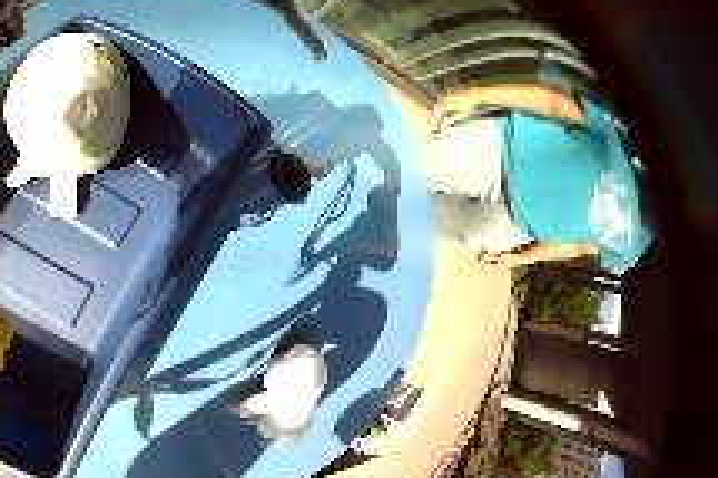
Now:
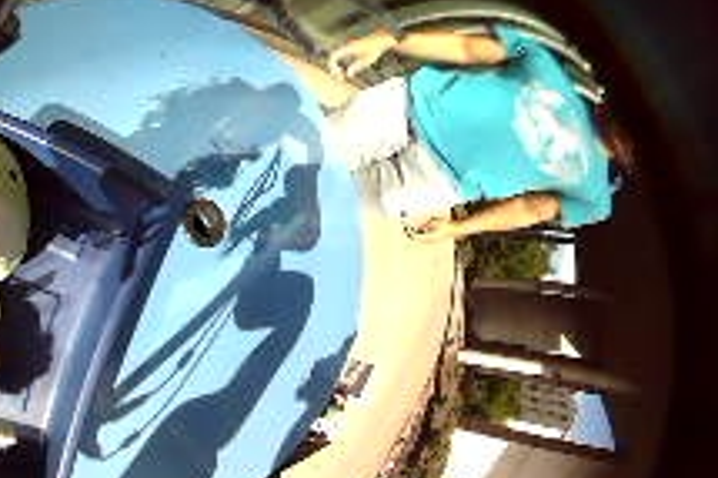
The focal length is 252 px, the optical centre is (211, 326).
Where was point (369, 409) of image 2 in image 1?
[409, 437]
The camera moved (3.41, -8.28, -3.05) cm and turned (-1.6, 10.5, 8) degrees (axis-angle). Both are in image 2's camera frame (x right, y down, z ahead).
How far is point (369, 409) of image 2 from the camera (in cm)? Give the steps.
In image 1: (409, 437)
Lens distortion: too large to triangulate
Estimated depth ≈ 265.7 cm
